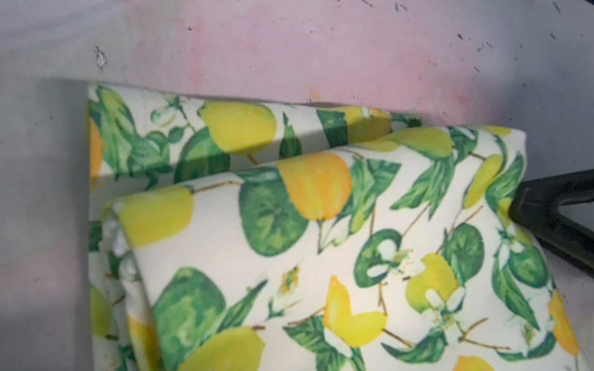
Question: How far from the camera would you say the surface at (213, 200) is? (in cm)
Answer: 8.5 cm.

Question: How far from the camera would you say the surface at (94, 342) is? (in cm)
Answer: 8.0 cm.

Question: How far from the camera would you say the surface at (400, 193) is? (in cm)
Answer: 11.7 cm.

